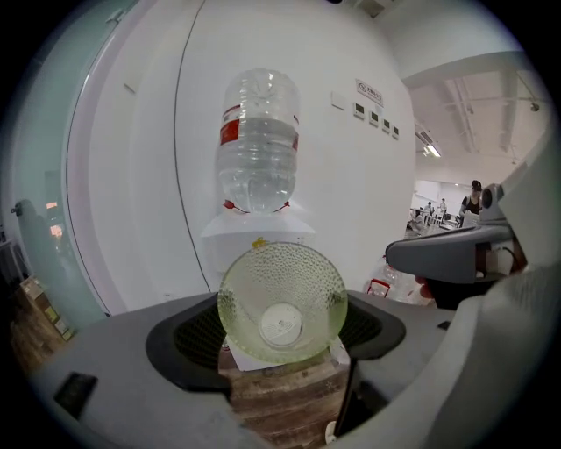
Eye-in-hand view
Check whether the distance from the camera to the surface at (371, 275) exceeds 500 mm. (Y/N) Y
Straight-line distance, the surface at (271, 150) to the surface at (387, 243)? 122.2 cm
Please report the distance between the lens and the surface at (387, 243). 97.8 cm
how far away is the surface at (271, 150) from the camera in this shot 31.5 cm
